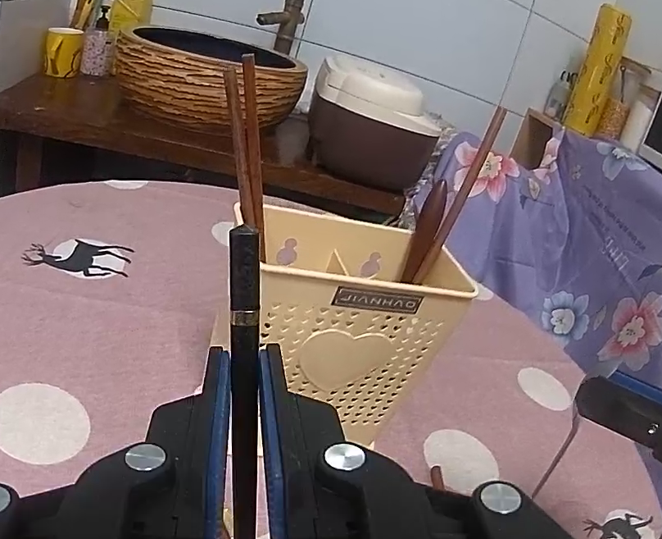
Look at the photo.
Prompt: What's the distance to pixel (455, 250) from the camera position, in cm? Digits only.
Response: 91.7

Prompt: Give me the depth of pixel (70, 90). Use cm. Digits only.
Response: 86.9

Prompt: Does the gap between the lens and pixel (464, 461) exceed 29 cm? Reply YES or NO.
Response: YES

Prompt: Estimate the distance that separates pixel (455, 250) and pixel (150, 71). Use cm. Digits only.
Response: 63.4

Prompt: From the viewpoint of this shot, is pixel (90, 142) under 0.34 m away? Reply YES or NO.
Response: NO

